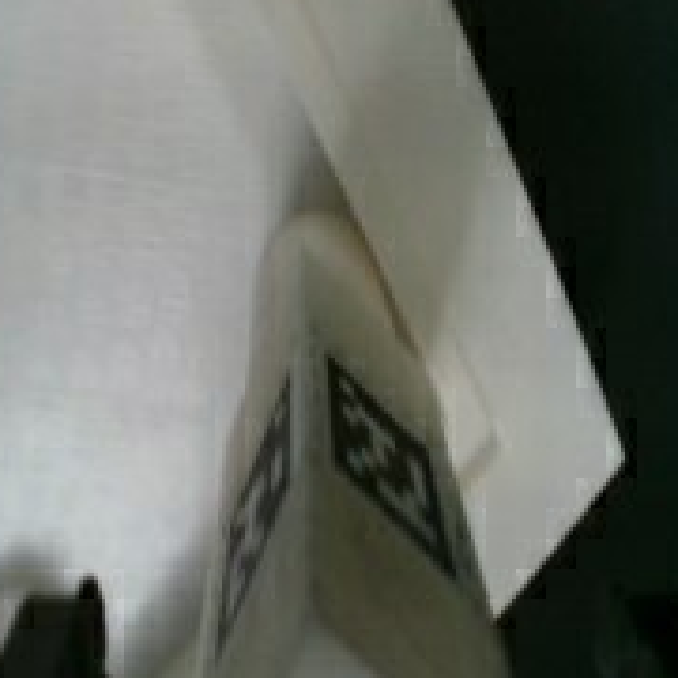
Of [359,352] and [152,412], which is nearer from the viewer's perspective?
[359,352]

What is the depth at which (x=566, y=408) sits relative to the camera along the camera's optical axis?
130 mm

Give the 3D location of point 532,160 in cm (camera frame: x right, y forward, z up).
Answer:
(4.7, 14.6, 2.4)

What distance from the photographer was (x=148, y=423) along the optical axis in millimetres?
152

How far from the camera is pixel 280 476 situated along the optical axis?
8.0cm

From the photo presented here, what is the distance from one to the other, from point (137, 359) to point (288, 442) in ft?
0.260

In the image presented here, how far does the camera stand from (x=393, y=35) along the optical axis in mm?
109

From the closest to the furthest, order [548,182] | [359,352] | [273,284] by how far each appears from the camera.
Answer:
1. [359,352]
2. [273,284]
3. [548,182]

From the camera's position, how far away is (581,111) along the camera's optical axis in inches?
5.71

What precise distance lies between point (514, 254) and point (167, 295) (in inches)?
3.18

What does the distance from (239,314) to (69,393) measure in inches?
1.76

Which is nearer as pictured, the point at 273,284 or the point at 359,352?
the point at 359,352

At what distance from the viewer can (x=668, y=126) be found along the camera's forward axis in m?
0.148

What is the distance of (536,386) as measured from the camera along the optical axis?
12.8cm

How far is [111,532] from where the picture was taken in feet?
0.517

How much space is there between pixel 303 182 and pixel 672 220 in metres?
0.093

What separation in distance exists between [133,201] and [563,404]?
100 millimetres

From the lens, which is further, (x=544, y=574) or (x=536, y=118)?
(x=544, y=574)

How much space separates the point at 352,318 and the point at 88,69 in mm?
70

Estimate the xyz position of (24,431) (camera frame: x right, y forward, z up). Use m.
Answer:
(-0.080, 0.149, -0.013)

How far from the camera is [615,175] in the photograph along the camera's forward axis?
14.9 cm

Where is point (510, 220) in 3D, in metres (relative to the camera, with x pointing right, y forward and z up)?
(0.034, 0.118, 0.013)

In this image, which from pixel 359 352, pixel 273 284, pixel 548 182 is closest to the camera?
pixel 359 352
